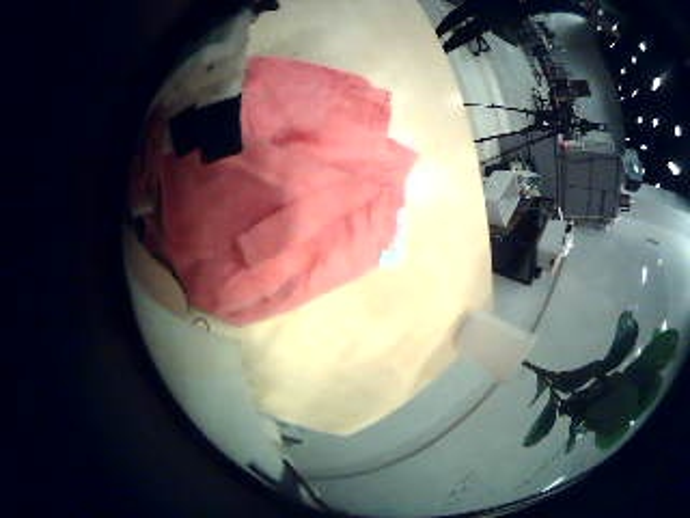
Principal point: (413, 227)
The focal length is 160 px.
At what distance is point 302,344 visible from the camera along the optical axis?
0.619ft

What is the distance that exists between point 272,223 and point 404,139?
215 mm

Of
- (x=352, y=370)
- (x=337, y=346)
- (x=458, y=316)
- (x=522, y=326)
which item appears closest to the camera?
(x=337, y=346)

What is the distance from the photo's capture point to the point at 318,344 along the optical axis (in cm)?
20.4

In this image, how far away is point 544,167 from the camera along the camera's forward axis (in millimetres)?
1446

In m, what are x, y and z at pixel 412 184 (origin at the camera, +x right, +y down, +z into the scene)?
(-0.002, -0.071, 0.261)

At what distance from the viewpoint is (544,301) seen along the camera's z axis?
3.063 ft

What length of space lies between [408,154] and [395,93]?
0.11 meters

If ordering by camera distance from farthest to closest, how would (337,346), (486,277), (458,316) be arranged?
1. (486,277)
2. (458,316)
3. (337,346)

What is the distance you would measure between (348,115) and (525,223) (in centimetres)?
141.7

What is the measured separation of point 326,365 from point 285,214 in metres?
0.28

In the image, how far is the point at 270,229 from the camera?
0.14 m

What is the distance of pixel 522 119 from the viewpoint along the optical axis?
5.712 feet

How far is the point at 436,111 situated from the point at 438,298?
0.39 m

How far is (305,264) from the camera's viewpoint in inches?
6.58

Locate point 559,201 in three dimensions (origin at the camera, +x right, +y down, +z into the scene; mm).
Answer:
(1699, -306, 1462)

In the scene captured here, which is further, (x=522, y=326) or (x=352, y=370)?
(x=522, y=326)

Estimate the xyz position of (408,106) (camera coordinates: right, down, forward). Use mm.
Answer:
(-9, -200, 228)

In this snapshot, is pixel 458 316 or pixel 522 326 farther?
pixel 522 326

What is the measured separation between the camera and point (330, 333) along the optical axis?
21.6 cm

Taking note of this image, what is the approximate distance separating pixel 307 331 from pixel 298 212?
18.4cm

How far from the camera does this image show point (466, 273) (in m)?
0.40

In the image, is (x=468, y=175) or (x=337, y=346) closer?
(x=337, y=346)
